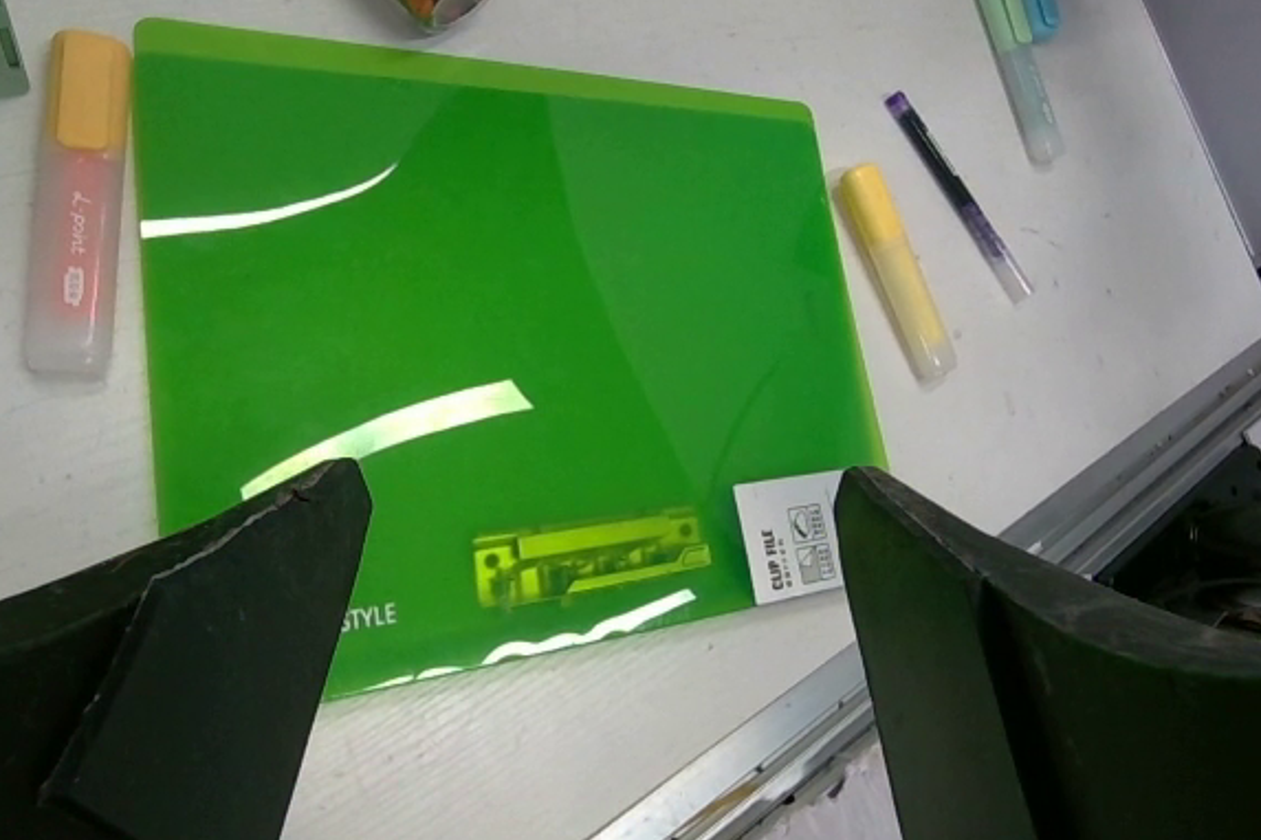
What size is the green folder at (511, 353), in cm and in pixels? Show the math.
Actual size ≈ 24.7 cm
Endpoints: (494, 64), (529, 654)
Apparent size = √((529 − 494)² + (654 − 64)²) = 591 px
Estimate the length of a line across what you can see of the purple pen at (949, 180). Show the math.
Actual size ≈ 14.2 cm
Endpoints: (894, 95), (1025, 298)
Apparent size = √((1025 − 894)² + (298 − 95)²) = 242 px
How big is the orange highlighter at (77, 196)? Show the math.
Actual size ≈ 11.6 cm
Endpoints: (64, 375), (90, 33)
Apparent size = √((90 − 64)² + (375 − 33)²) = 343 px
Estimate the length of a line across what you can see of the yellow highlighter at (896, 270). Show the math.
Actual size ≈ 11.8 cm
Endpoints: (854, 168), (941, 377)
Apparent size = √((941 − 854)² + (377 − 168)²) = 226 px
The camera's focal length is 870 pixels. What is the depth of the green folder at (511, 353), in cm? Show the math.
Distance = focal length × actual size ÷ apparent size = 870 × 24.7 ÷ 591 = 36.4 cm
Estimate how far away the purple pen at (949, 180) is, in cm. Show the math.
Distance = focal length × actual size ÷ apparent size = 870 × 14.2 ÷ 242 = 51.0 cm
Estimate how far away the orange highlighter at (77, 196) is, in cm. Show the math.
Distance = focal length × actual size ÷ apparent size = 870 × 11.6 ÷ 343 = 29.4 cm
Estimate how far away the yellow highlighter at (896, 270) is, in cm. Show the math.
Distance = focal length × actual size ÷ apparent size = 870 × 11.8 ÷ 226 = 45.4 cm
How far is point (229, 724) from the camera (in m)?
0.103
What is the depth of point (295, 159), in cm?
32.5
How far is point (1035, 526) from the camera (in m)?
0.479
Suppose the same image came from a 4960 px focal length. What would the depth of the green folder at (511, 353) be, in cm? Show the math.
Distance = focal length × actual size ÷ apparent size = 4960 × 24.7 ÷ 591 = 207.3 cm
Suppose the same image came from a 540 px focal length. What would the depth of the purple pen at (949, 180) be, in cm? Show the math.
Distance = focal length × actual size ÷ apparent size = 540 × 14.2 ÷ 242 = 31.7 cm
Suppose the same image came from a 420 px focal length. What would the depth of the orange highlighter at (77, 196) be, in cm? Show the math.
Distance = focal length × actual size ÷ apparent size = 420 × 11.6 ÷ 343 = 14.2 cm
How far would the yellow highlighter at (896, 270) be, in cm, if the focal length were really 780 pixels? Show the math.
Distance = focal length × actual size ÷ apparent size = 780 × 11.8 ÷ 226 = 40.7 cm
